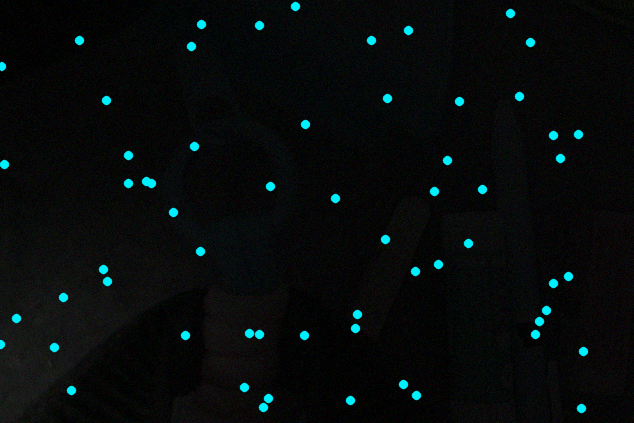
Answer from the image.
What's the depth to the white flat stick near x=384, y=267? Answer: 0.219 m
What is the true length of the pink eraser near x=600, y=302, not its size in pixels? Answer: 0.061 m
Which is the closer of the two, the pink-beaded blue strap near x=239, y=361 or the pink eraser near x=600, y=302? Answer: The pink-beaded blue strap
